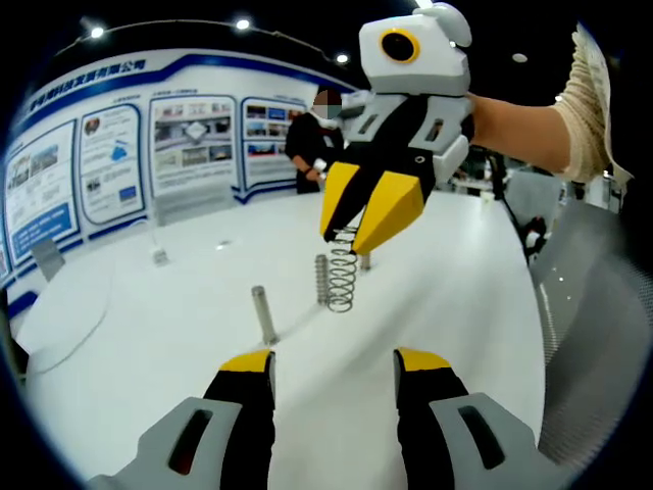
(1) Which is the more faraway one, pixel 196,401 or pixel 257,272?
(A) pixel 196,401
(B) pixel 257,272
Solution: (B)
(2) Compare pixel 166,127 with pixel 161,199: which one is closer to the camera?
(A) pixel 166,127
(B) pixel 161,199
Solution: (B)
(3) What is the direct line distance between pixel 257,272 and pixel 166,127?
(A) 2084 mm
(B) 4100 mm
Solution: (A)
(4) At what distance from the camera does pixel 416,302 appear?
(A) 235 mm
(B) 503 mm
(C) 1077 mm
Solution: (A)
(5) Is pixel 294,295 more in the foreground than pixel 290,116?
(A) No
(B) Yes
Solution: (B)
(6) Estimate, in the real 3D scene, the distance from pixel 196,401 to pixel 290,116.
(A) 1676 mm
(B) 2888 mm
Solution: (B)
